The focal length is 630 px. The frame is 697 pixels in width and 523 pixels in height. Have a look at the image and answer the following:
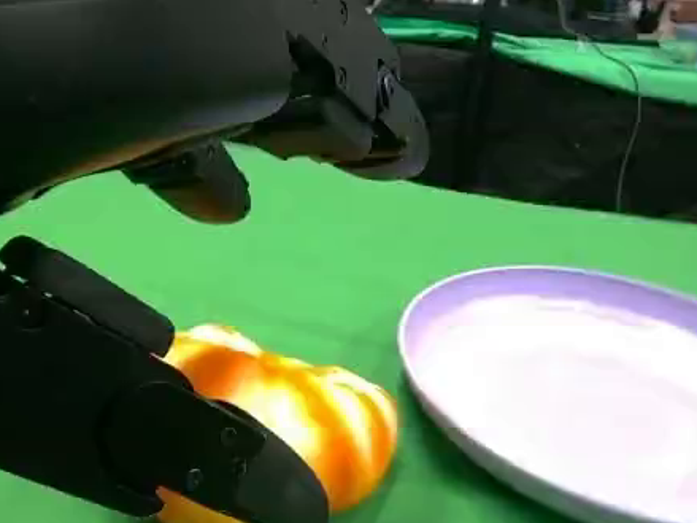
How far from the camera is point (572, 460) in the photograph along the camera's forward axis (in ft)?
0.831

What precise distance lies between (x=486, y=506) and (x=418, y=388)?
51 mm

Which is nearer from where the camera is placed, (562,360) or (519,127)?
(562,360)

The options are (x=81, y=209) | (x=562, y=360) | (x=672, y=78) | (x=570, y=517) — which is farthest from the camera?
(x=672, y=78)

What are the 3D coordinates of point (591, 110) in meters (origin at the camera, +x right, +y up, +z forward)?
(0.360, 0.225, 0.960)

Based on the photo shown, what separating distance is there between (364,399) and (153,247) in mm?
246

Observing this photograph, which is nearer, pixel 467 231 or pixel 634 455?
pixel 634 455

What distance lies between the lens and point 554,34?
109.1 centimetres

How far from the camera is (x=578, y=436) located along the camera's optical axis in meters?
0.269

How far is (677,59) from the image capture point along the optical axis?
1.060 m

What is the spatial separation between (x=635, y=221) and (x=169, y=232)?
0.403 m

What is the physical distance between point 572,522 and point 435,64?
87.4cm

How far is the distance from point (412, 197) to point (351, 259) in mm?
165

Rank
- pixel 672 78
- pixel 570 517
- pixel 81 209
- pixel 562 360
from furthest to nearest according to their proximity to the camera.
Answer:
pixel 672 78, pixel 81 209, pixel 562 360, pixel 570 517

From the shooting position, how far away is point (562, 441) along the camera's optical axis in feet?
0.865

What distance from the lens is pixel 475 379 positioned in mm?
298

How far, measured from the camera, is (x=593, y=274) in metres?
0.374

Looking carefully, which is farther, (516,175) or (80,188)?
(516,175)

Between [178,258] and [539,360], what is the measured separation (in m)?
0.228

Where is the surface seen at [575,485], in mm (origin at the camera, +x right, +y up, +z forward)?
(85, -85, 239)

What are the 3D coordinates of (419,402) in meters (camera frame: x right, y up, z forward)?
(0.031, -0.063, 0.280)

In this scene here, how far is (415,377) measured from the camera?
25.9 centimetres

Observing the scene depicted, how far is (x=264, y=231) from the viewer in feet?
1.513
